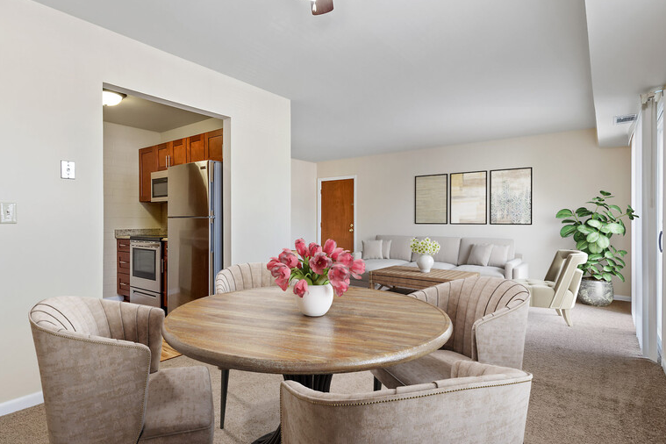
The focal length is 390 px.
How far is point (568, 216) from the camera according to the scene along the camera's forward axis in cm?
556

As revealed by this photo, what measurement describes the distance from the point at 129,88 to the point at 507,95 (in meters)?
3.53

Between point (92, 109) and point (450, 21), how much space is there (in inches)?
94.8

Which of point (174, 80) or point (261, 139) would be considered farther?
point (261, 139)

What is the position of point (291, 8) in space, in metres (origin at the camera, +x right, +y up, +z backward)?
(-0.26, 1.30, -2.40)

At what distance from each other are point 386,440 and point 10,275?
2429 millimetres

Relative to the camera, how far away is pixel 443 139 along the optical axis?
6.27 metres

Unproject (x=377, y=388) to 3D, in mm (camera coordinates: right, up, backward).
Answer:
(242, -913, -2119)

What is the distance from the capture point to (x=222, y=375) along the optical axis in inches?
81.2

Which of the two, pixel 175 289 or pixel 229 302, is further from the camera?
pixel 175 289

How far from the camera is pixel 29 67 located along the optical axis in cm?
222

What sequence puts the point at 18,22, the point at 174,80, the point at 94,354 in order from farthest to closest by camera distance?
the point at 174,80
the point at 18,22
the point at 94,354

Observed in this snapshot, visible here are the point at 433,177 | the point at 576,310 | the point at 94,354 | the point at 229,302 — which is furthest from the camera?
the point at 433,177

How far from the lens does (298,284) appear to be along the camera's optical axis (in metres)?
1.44

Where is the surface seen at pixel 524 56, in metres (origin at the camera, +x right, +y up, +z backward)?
(1.49, 1.29, -3.14)

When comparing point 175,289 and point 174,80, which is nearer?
point 174,80

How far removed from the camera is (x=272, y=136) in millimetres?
3890

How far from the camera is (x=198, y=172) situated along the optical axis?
3551mm

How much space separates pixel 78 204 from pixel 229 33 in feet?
5.01

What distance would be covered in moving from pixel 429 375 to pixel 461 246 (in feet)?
16.2

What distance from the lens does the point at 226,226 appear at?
138 inches

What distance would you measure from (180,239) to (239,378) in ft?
5.64

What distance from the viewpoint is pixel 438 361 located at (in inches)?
69.1
